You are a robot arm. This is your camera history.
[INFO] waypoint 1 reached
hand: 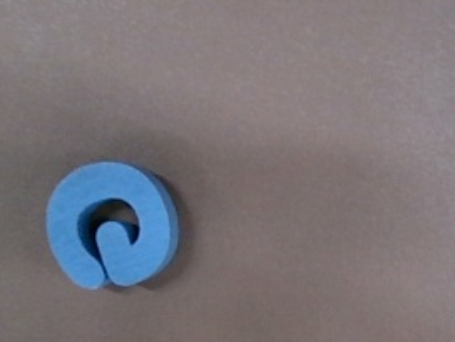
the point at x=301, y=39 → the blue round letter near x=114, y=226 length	0.065 m.
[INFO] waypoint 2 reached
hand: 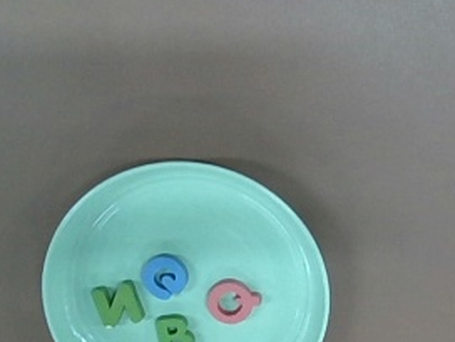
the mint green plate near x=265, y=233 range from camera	0.457 m.
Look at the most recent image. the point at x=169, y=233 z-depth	0.467 m.
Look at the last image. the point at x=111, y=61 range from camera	0.452 m.
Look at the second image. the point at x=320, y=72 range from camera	0.435 m.
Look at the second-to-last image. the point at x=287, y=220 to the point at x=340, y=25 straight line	0.050 m.
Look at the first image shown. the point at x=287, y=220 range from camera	0.165 m.
